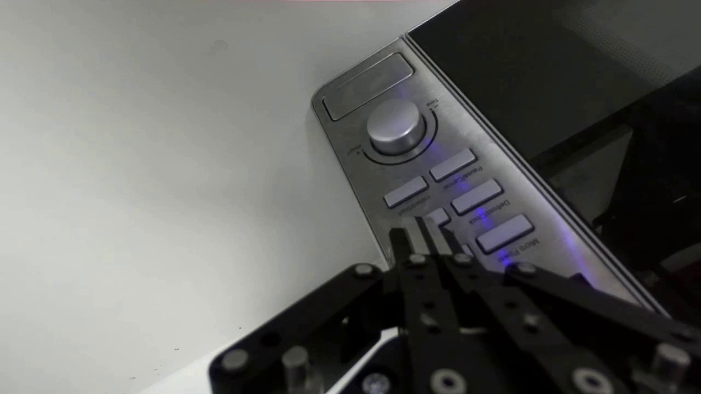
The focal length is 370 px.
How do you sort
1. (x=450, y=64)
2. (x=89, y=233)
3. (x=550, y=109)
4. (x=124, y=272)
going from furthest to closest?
(x=124, y=272) → (x=89, y=233) → (x=450, y=64) → (x=550, y=109)

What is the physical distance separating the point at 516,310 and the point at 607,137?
11.9cm

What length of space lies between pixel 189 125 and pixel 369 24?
142mm

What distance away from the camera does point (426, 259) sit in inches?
4.92

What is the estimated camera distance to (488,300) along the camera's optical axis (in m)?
0.099

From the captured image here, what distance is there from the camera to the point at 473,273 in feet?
0.395

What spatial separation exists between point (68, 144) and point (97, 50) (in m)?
0.072

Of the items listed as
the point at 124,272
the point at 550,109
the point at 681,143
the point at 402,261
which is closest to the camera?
the point at 402,261

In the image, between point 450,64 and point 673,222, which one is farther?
point 450,64

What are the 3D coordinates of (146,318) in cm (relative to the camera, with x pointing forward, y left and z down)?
(42.7, 22.6, 14.0)

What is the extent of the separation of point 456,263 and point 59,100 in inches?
9.47

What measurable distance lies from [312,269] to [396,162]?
29.3 centimetres

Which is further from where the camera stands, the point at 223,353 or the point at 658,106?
the point at 658,106

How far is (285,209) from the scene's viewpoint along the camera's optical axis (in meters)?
0.364

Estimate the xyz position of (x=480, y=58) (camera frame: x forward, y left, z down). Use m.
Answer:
(0.221, -0.080, -0.081)

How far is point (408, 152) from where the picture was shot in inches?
8.03

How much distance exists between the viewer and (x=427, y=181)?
7.51 inches

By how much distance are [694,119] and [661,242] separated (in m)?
0.061

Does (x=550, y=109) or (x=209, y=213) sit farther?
(x=209, y=213)

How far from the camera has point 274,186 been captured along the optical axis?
0.335m

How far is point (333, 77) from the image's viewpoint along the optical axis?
0.890 feet

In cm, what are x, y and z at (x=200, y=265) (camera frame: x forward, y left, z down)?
(38.6, 14.8, 7.1)

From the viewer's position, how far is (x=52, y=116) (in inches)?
8.95
